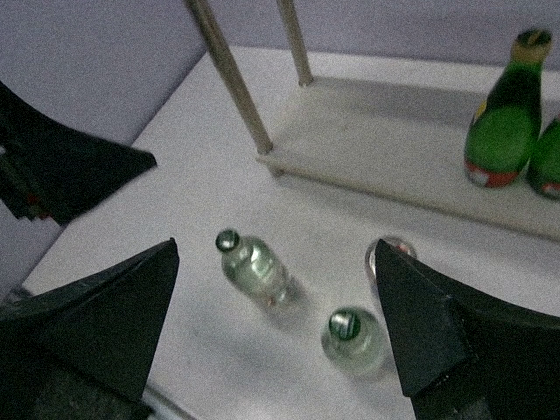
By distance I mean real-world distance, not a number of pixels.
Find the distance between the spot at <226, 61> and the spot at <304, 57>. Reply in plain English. roughly 20 centimetres
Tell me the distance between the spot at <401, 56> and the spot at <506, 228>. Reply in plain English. Approximately 40 centimetres.
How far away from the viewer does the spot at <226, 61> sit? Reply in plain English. It's 41 centimetres away.
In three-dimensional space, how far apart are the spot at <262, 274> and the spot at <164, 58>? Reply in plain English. 64 centimetres or so.
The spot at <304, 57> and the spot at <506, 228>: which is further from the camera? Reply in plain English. It would be the spot at <304, 57>.
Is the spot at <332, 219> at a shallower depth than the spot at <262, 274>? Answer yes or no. No
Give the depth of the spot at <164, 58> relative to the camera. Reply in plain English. About 80 centimetres from the camera.
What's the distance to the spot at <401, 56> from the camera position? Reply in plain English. 67 centimetres.
